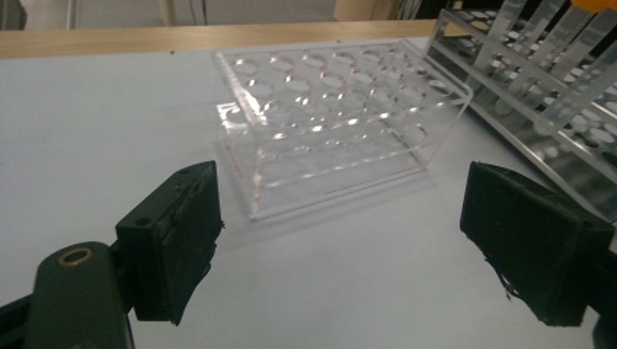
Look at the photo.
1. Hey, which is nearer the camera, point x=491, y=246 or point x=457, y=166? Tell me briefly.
Looking at point x=491, y=246 and point x=457, y=166, what sits nearer the lens is point x=491, y=246.
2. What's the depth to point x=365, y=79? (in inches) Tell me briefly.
From the viewpoint of this photo, point x=365, y=79 is 8.2 inches away.
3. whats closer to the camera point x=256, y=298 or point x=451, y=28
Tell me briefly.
Between point x=256, y=298 and point x=451, y=28, the one that comes first in depth is point x=256, y=298.
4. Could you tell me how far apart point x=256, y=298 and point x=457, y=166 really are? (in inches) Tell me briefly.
The actual distance between point x=256, y=298 and point x=457, y=166 is close to 7.9 inches.
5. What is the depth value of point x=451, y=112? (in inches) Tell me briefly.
Looking through the camera, point x=451, y=112 is about 10.0 inches away.
